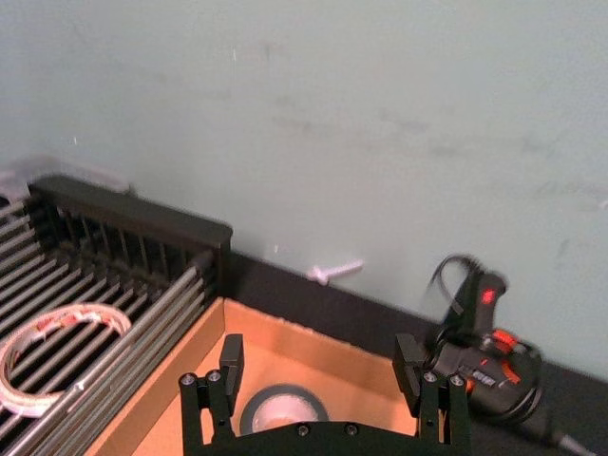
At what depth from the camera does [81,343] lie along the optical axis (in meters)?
0.303

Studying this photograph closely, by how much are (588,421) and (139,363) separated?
0.342 meters

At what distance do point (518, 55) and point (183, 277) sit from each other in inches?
10.91

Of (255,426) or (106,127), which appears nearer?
(255,426)

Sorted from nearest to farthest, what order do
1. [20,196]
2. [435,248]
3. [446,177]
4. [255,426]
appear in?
[255,426] → [446,177] → [435,248] → [20,196]

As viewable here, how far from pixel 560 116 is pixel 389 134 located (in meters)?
0.118

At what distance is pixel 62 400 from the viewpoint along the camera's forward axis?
0.638 ft

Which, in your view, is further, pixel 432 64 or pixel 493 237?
pixel 493 237

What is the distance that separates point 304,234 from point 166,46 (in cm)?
22.4

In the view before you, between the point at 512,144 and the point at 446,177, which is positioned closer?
the point at 512,144

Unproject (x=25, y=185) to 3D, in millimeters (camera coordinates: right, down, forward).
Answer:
(-323, -55, 425)

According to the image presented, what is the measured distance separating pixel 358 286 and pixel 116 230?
0.818 ft

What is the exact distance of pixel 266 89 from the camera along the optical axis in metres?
0.330

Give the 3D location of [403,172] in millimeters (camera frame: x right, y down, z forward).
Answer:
(82, -52, 317)

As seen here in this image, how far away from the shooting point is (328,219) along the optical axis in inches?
14.71

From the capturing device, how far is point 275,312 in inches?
14.33

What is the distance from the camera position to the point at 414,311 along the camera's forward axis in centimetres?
38.8

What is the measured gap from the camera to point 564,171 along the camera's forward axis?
0.878 ft

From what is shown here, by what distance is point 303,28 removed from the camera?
11.43 inches

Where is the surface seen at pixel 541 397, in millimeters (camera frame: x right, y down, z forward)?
(177, 124, 279)

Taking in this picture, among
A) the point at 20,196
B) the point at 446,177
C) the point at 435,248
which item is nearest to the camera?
the point at 446,177

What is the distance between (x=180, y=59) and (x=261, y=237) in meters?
0.196

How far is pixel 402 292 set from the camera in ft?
1.252
